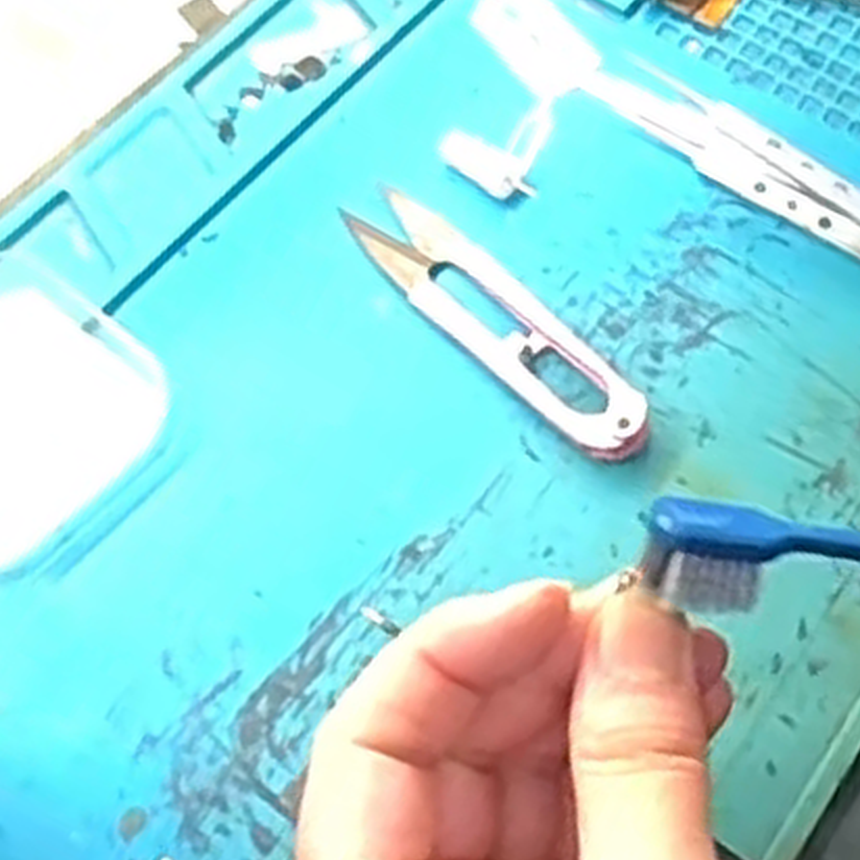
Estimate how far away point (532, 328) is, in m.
0.334
